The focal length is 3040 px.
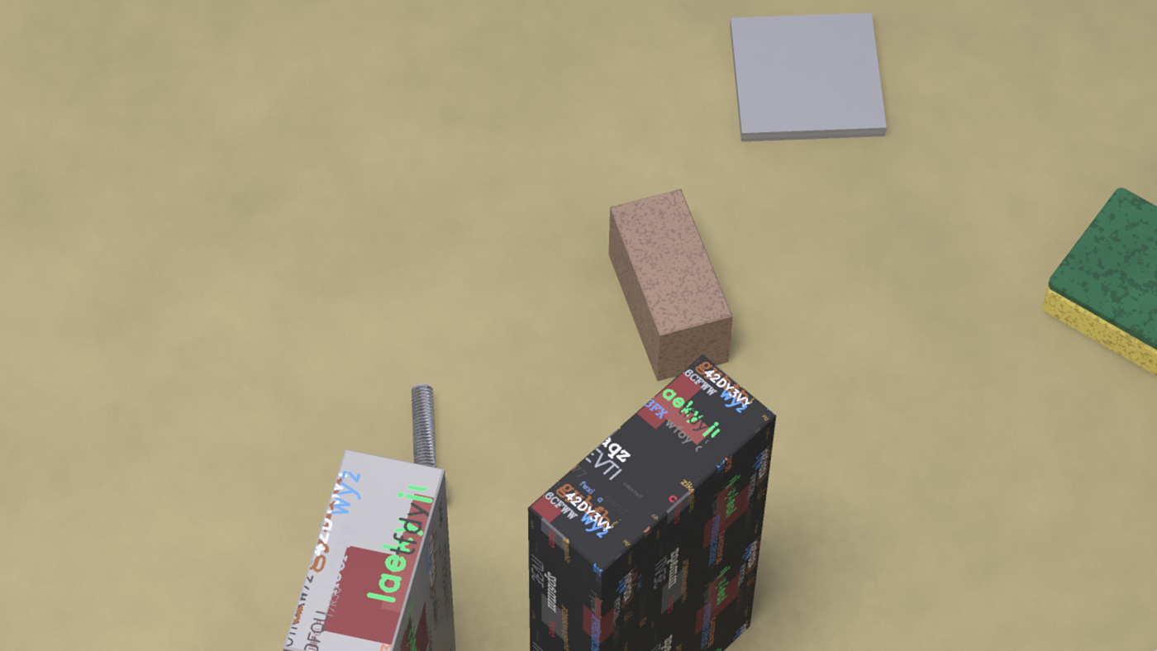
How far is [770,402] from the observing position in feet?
4.435

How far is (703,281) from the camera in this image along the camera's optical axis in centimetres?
133.7

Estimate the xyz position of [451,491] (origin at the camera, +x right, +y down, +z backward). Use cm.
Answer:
(-5.5, 7.2, -132.7)

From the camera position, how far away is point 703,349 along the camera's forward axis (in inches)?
52.95

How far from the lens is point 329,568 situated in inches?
43.85

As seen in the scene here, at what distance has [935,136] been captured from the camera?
4.689 ft

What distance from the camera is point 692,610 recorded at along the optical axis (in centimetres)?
121.7

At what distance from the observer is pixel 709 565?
3.924 feet

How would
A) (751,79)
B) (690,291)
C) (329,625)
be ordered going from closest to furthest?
1. (329,625)
2. (690,291)
3. (751,79)

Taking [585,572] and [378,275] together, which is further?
[378,275]

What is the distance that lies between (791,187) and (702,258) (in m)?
0.089

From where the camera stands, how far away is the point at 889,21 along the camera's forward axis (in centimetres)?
146.5

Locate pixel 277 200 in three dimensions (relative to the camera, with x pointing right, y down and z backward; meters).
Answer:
(-0.140, -0.058, -1.407)

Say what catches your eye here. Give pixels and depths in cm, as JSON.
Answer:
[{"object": "tile", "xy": [807, 77], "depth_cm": 143.8}]

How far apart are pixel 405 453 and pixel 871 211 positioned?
0.249 meters

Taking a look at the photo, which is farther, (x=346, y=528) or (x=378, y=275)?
(x=378, y=275)

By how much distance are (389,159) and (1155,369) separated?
1.199 feet

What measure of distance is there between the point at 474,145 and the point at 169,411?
19.7 cm
